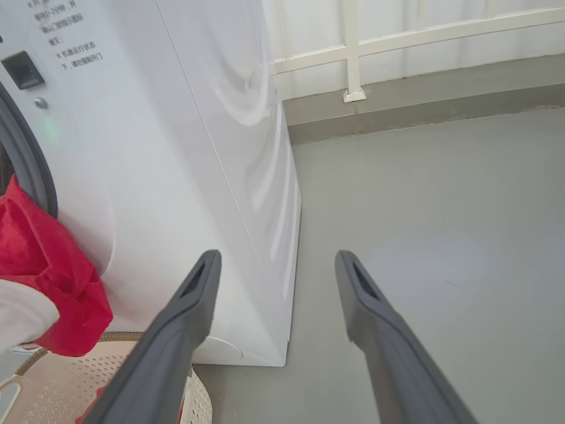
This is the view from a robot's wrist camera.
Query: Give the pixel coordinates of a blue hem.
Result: I don't see the blue hem anywhere in the frame.
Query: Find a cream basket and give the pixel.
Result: <63, 382>
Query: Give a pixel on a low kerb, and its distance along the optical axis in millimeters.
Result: <422, 76>, 1164 millimeters
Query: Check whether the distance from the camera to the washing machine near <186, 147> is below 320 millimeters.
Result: Yes
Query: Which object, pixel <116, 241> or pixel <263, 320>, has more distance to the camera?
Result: Pixel <263, 320>
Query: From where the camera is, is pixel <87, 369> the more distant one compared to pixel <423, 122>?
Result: No
